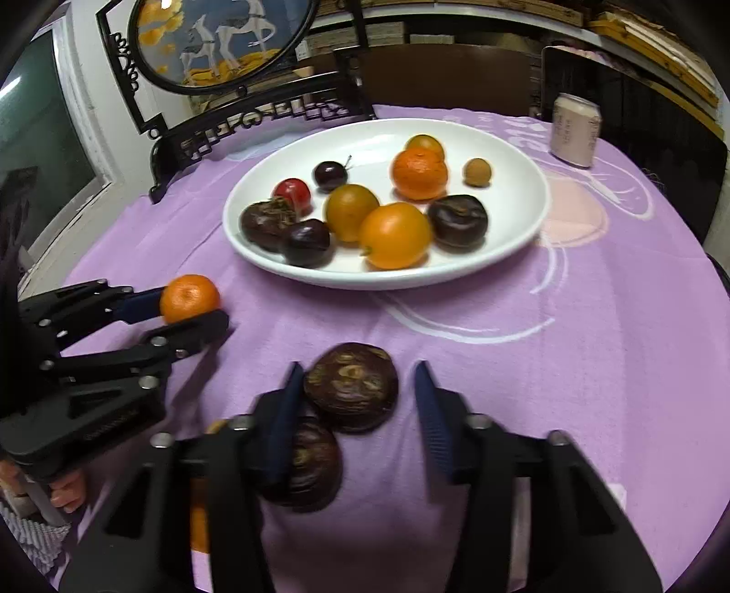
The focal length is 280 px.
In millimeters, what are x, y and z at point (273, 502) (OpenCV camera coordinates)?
(-35, 81, 85)

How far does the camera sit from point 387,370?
0.114m

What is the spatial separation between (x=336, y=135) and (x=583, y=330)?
11.71 inches

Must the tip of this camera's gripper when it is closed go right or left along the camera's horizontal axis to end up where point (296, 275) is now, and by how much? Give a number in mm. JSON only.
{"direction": "left", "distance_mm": 32}

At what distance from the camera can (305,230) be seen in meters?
0.157

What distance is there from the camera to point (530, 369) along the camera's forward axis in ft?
0.380

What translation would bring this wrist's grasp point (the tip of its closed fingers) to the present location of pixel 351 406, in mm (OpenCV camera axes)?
(-5, 6, -26)

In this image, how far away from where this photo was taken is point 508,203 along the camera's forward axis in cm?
18.4

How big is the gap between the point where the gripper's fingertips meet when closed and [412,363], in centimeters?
2.4

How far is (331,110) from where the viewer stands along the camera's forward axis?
0.375m

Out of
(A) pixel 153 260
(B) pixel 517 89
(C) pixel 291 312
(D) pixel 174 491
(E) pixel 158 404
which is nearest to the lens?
(D) pixel 174 491

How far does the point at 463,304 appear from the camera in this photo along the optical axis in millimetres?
147

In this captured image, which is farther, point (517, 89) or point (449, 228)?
point (517, 89)

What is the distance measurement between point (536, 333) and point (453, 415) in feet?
0.260

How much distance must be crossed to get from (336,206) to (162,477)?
0.511 ft

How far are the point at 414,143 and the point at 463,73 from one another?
33.97 inches

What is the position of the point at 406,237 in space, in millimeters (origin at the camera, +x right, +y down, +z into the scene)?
(23, -31, 140)

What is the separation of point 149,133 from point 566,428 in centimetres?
62.4

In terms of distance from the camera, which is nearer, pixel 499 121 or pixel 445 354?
pixel 445 354

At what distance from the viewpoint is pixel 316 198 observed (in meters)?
0.233

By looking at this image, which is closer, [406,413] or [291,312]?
[406,413]

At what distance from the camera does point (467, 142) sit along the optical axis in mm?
237

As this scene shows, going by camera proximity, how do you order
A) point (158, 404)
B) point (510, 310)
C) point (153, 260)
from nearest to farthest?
point (158, 404) → point (510, 310) → point (153, 260)

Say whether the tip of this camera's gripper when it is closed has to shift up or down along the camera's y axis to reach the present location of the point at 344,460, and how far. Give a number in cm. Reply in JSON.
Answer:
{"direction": "down", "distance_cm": 3.3}

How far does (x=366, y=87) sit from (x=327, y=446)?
1.411 ft

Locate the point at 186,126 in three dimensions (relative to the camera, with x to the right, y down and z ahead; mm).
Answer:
(-295, -289, 338)

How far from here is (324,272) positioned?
127 millimetres
